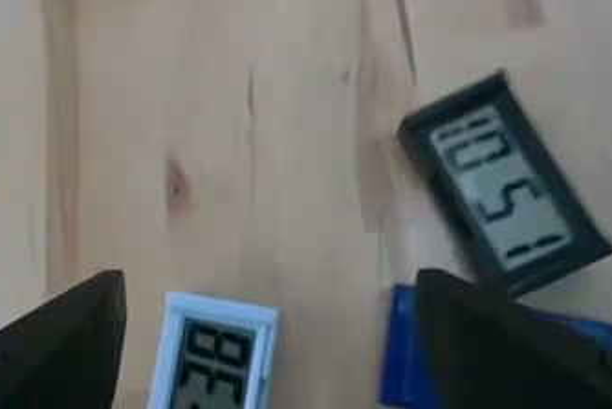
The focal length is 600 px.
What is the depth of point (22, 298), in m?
0.203
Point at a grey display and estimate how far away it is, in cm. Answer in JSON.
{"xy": [473, 142], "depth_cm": 17.4}
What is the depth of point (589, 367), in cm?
6.8
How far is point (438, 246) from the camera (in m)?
0.183
